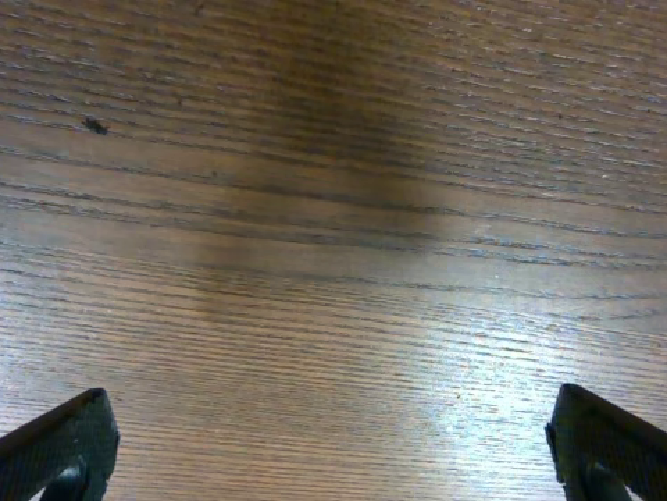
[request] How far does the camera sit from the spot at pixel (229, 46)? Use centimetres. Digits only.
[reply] 9.5
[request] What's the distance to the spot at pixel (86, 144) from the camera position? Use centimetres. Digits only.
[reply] 9.9
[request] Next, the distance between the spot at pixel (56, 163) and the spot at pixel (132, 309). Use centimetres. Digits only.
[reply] 3.9
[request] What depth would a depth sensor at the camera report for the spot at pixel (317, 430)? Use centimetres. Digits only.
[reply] 13.5
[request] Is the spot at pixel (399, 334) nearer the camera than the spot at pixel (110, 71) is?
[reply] no
